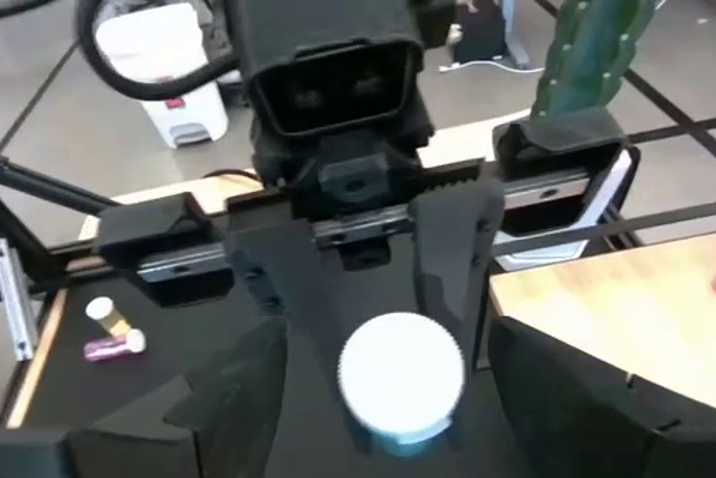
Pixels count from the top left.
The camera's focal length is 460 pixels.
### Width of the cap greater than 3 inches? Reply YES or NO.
NO

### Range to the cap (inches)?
4 inches

